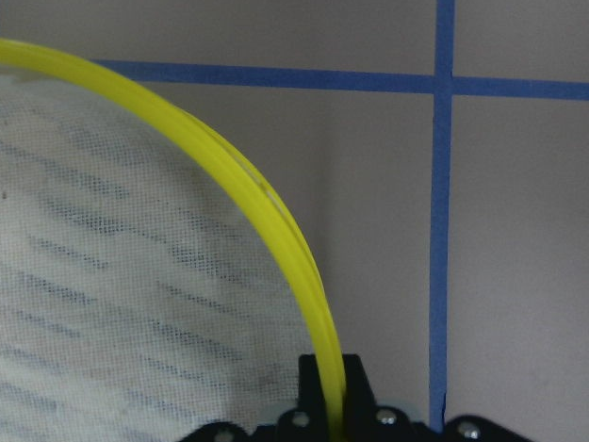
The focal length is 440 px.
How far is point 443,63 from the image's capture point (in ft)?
0.754

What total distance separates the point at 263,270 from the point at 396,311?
0.093 metres

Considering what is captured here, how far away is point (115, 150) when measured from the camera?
17.1cm

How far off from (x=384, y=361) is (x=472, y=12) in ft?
0.632

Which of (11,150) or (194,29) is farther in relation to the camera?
(194,29)

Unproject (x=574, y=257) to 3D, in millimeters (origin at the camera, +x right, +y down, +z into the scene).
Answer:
(155, 20, 239)

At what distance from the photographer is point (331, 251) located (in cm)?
23.1

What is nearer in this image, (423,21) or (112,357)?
(112,357)

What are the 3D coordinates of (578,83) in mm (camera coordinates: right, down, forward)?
(155, -75, 234)

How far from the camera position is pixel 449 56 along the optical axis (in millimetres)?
230

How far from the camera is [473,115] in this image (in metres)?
0.232

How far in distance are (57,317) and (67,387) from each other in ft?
0.103

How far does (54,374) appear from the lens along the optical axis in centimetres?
18.7

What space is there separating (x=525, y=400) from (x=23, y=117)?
0.281m

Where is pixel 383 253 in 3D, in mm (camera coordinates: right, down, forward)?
(47, 17, 233)

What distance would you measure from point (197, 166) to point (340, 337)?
0.122m

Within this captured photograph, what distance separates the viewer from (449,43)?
229 millimetres

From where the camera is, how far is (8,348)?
18.4cm

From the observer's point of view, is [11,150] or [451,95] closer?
[11,150]

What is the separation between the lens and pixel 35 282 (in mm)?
183

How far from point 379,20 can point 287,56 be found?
2.04 inches
